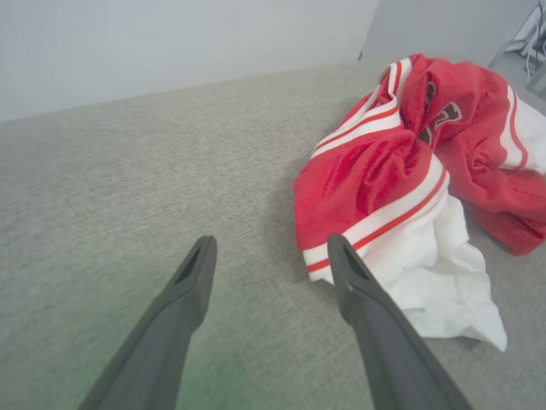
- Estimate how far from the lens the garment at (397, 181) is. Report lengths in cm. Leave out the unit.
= 15.2
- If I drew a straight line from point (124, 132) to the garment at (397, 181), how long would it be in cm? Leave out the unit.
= 20.3
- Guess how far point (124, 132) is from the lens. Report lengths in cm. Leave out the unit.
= 22.0
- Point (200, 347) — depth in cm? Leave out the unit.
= 13.1
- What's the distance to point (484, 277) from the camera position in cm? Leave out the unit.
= 15.8
